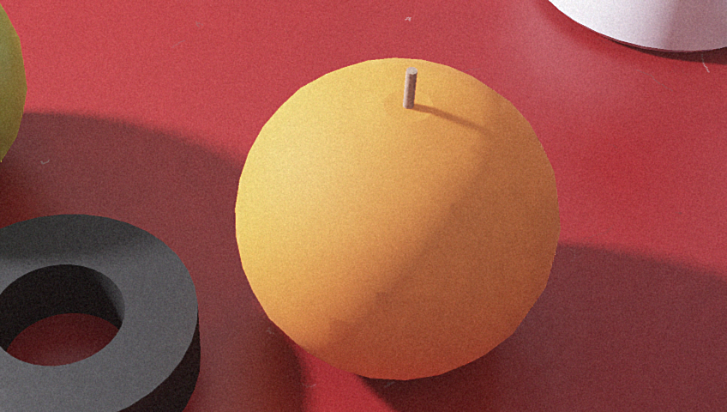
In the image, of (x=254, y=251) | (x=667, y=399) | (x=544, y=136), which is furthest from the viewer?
(x=544, y=136)

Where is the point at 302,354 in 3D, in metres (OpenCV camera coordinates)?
(-0.016, 0.038, 0.337)

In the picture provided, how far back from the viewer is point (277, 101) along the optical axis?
15.98 inches

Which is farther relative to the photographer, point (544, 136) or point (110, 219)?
point (544, 136)

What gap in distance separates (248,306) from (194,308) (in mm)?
28

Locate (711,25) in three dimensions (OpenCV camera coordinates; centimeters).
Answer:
(11.2, -5.8, 42.2)

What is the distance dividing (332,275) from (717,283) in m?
0.128

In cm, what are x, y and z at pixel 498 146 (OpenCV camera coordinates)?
(3.0, -1.3, 29.6)

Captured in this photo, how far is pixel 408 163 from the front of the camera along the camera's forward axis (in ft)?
0.940

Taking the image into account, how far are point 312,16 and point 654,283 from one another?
14.9 centimetres

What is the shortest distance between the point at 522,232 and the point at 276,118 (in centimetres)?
6.4

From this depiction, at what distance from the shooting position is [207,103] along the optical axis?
15.89 inches

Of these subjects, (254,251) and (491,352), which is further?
(491,352)

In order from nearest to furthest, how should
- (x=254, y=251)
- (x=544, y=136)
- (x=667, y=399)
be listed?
(x=254, y=251)
(x=667, y=399)
(x=544, y=136)

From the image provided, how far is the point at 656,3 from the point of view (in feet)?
1.365

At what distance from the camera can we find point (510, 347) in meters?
0.342

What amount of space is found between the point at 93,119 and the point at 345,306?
13.9 centimetres

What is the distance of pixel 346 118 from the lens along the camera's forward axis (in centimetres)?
29.5

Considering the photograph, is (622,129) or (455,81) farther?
(622,129)

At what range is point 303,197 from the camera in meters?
0.290

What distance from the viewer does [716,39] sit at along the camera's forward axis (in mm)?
427

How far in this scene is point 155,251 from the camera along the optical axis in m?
0.334

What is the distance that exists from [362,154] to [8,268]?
10.0 centimetres
